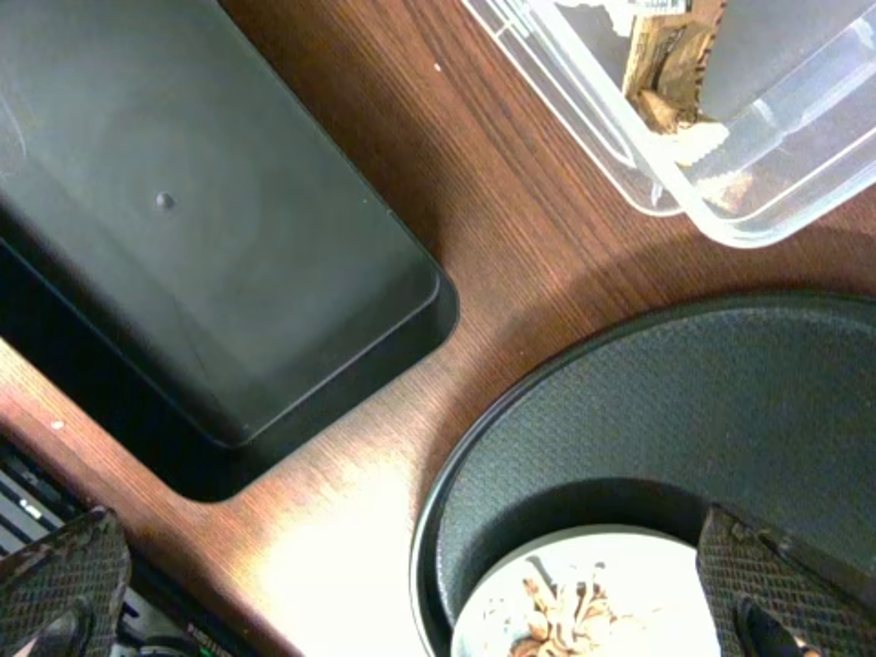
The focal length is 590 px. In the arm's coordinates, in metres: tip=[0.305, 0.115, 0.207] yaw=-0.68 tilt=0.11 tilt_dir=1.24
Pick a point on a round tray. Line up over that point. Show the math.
Round tray: pixel (794, 407)
Going straight down, the gripper lands at: (430, 256)
Gap right in the image ~ 0.199 m
Gap up in the image ~ -0.084 m
Image right, in the arm's axes = (cos(yaw), sin(yaw)) = (cos(-0.68), sin(-0.68)) = (0.778, -0.629)
Image up, in the arm's axes = (-sin(yaw), cos(yaw)) = (0.629, 0.778)
Move = gap right * image right + gap up * image up = 0.199 * (0.778, -0.629) + (-0.084) * (0.629, 0.778) = (0.102, -0.191) m
New position = tip + move = (0.305, 0.115) + (0.102, -0.191) = (0.407, -0.076) m
Distance to move = sqrt(0.102**2 + (-0.191)**2) = 0.217 m
Lined up before the move (within 0.02 m)? 0.217 >= 0.02, so no
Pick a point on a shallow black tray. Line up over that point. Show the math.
Shallow black tray: pixel (101, 119)
Going straight down, the gripper lands at: (430, 256)
Gap right in the image ~ -0.161 m
Gap up in the image ~ 0.062 m
Image right, in the arm's axes = (cos(yaw), sin(yaw)) = (cos(-0.68), sin(-0.68)) = (0.778, -0.629)
Image up, in the arm's axes = (-sin(yaw), cos(yaw)) = (0.629, 0.778)
Move = gap right * image right + gap up * image up = -0.161 * (0.778, -0.629) + 0.062 * (0.629, 0.778) = (-0.086, 0.150) m
New position = tip + move = (0.305, 0.115) + (-0.086, 0.150) = (0.219, 0.265) m
Distance to move = sqrt((-0.086)**2 + 0.150**2) = 0.173 m
Lined up before the move (within 0.02 m)? 0.173 >= 0.02, so no
